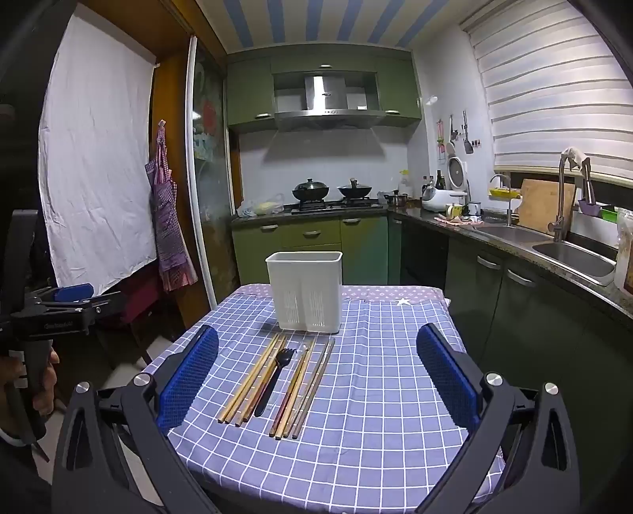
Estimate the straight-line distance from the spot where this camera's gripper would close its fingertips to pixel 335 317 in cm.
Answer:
35.7

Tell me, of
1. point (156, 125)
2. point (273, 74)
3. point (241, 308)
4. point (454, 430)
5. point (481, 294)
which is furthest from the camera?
point (273, 74)

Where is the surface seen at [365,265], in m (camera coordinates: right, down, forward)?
(0.433, 0.040, 2.057)

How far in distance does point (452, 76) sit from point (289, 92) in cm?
159.5

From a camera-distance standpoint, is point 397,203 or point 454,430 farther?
point 397,203

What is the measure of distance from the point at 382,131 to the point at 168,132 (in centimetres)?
201.7

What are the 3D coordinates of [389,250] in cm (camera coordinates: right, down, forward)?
(63.1, -9.4, 200.6)

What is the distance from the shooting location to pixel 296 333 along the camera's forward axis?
1.647 ft

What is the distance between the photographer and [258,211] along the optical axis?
6.852 ft

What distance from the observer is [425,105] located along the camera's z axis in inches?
68.80

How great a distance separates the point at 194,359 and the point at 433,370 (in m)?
0.103

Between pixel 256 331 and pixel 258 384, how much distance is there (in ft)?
0.561

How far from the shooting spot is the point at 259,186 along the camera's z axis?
7.611 feet

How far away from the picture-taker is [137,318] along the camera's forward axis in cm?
120.5

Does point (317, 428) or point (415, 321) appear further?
point (415, 321)

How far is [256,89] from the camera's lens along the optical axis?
1697 millimetres

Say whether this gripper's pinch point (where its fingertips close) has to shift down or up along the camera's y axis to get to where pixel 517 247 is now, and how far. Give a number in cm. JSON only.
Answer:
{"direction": "up", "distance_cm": 8.7}

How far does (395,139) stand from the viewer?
2254 mm

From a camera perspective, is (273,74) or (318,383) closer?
(318,383)

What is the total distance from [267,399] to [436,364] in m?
0.313

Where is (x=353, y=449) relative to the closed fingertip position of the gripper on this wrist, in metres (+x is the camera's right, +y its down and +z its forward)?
(0.046, 0.195, 0.101)

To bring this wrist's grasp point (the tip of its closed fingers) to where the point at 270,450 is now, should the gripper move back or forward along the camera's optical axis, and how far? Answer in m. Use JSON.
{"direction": "forward", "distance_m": 0.106}

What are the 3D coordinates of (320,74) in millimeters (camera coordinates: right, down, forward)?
(50, -1695, 1738)

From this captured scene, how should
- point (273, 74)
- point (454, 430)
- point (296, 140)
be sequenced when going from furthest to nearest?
point (296, 140) > point (273, 74) > point (454, 430)

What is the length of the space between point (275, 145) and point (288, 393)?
2.347 metres

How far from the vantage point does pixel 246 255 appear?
1.972m

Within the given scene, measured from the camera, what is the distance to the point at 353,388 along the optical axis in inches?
13.22
